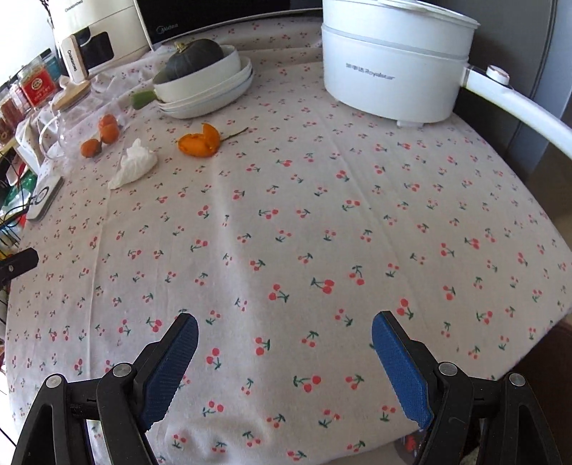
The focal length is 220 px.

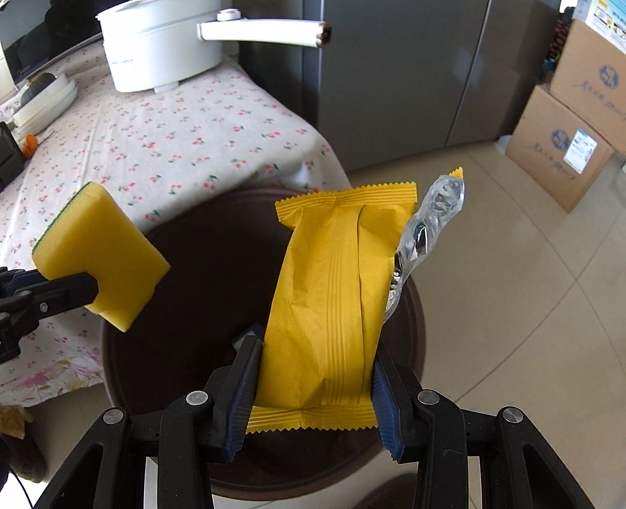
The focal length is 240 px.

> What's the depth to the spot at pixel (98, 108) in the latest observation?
Roughly 0.349 m
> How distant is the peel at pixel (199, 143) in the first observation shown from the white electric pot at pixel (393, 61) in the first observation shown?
Roughly 0.262 m
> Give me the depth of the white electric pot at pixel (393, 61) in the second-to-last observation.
Roughly 0.236 m
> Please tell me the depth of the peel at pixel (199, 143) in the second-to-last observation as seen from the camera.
Roughly 0.299 m
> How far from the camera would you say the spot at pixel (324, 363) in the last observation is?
Roughly 0.093 m
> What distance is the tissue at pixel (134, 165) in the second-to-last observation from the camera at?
Roughly 0.290 m
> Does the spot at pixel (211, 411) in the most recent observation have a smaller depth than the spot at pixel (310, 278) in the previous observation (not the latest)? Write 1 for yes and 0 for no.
1
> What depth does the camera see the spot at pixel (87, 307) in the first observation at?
Roughly 0.213 m
